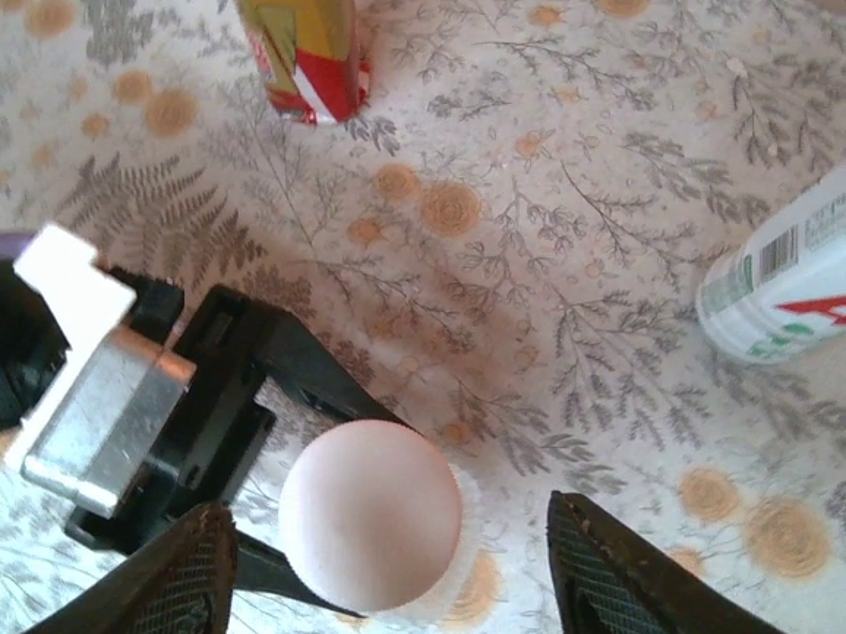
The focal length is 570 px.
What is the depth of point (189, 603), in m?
0.08
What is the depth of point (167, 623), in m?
0.07
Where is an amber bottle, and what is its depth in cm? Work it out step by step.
Pixel: (306, 44)
Edges: (255, 57), (355, 35)
Apparent size = sqrt((355 - 255)^2 + (57 - 35)^2) = 102 px
Physical size: about 6.0 cm
Distance = focal length * physical size / apparent size = 570 * 6.0 / 102 = 33.5 cm
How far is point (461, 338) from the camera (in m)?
0.34
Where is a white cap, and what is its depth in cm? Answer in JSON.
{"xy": [372, 513], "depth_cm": 12.1}
